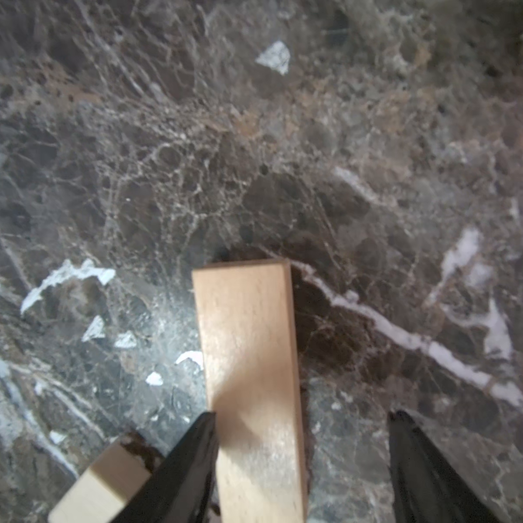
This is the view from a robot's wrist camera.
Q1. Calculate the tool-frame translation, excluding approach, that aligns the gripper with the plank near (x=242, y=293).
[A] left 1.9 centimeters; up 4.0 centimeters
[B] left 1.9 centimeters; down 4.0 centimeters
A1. A

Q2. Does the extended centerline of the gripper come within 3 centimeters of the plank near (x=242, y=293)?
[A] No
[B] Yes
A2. A

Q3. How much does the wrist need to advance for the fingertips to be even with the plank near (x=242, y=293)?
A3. 1.3 centimeters

